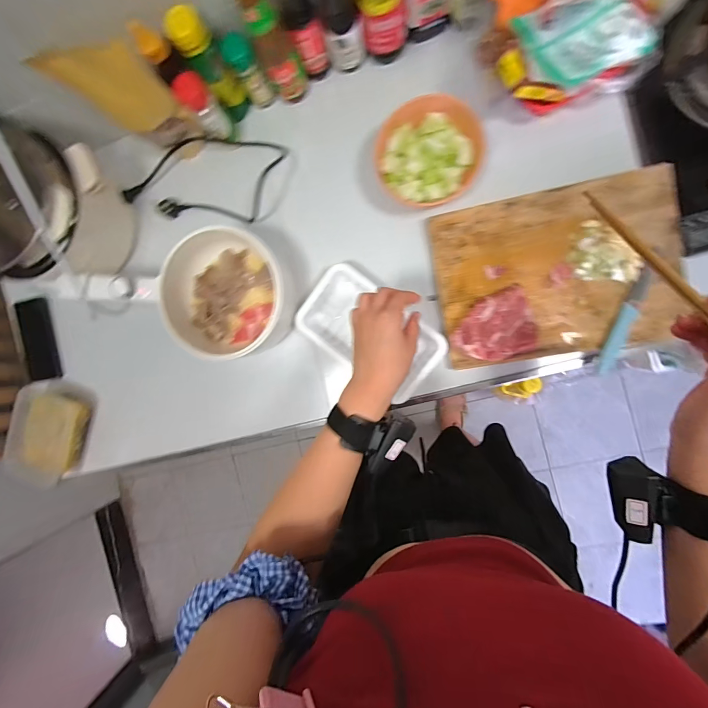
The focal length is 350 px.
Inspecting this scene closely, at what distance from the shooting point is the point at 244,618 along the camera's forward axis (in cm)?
27.5

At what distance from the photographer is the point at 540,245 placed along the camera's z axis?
0.51 meters

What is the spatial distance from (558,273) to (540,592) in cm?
41.5

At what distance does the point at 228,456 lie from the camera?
1.46 metres

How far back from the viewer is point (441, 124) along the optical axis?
1.591 ft

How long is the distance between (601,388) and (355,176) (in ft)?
3.69

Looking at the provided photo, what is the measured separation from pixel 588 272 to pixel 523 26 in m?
0.32

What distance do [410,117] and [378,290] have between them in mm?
281

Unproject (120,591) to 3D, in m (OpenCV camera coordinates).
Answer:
(-1.008, 1.026, 1.497)

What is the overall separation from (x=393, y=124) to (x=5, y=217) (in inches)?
22.66

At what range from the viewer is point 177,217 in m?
0.62

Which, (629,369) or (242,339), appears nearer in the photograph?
(242,339)

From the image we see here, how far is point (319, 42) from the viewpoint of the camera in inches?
19.79

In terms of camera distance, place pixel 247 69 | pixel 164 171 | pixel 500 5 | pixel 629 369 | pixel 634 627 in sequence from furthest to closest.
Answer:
pixel 629 369, pixel 164 171, pixel 247 69, pixel 500 5, pixel 634 627

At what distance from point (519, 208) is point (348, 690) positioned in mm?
573

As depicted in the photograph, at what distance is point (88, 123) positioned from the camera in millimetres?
544

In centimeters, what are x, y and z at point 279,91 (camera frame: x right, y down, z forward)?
(-11.8, -41.6, 55.1)

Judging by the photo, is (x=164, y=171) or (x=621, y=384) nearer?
(x=164, y=171)

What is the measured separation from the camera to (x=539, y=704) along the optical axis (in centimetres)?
17.0

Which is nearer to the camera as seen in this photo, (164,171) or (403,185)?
(403,185)

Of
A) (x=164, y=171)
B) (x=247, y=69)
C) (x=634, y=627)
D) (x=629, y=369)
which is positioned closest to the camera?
(x=634, y=627)

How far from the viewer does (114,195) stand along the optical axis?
0.58m

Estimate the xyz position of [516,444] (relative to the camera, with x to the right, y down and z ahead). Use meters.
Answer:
(0.594, 0.332, 1.267)
